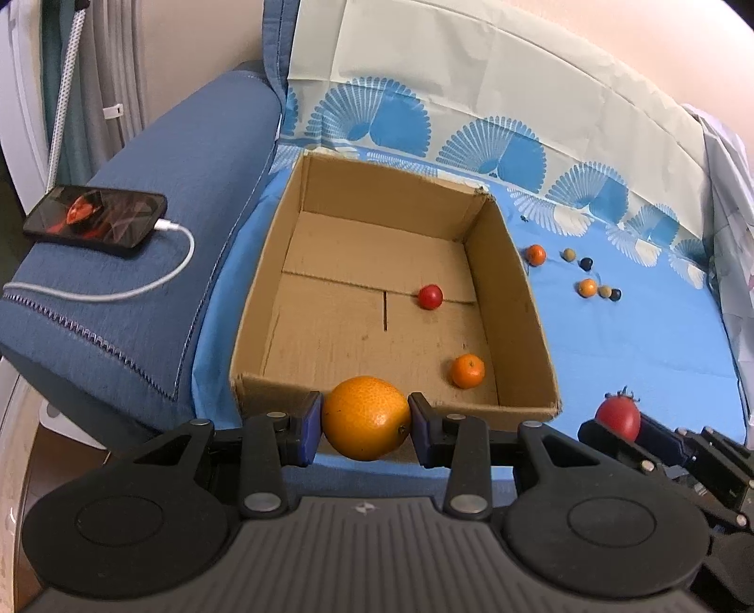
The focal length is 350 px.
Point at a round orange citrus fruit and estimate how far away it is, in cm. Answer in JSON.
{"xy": [365, 413], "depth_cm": 12.4}
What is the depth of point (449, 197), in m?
0.481
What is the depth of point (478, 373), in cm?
36.4
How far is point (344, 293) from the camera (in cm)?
43.5
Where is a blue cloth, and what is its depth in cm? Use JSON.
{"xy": [205, 154], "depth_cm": 37.9}
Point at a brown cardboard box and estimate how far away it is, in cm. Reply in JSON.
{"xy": [357, 235], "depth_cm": 50.3}
